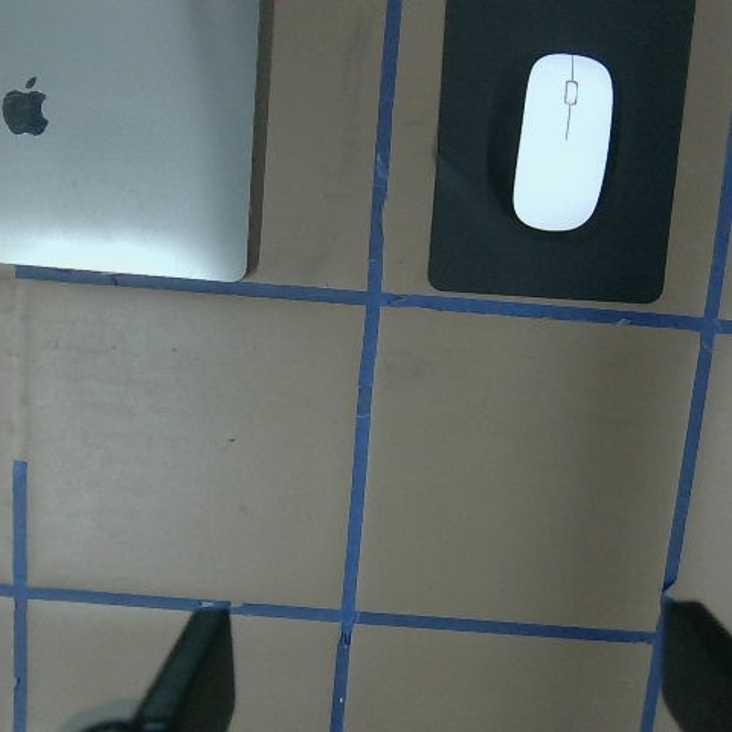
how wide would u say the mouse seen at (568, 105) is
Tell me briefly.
Maybe 5.7cm.
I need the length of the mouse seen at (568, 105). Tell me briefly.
About 11.4cm.
